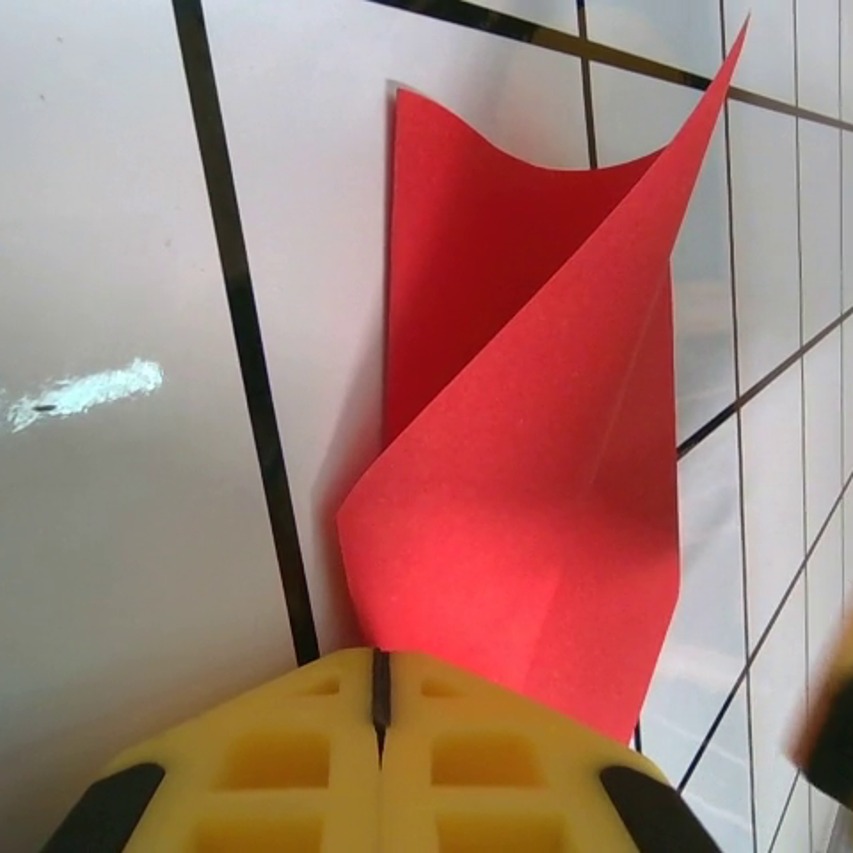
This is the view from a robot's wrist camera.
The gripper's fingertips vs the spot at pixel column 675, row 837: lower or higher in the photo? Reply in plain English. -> In the photo, the gripper's fingertips appear higher than the spot at pixel column 675, row 837.
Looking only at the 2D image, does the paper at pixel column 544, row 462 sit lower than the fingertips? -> No.
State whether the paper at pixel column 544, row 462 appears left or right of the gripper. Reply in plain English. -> Relative to the end effector, the paper at pixel column 544, row 462 falls on the right.
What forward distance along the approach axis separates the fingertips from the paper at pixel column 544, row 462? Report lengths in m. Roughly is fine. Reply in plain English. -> The axial distance from the jaws to the paper at pixel column 544, row 462 is 0.03 meters.
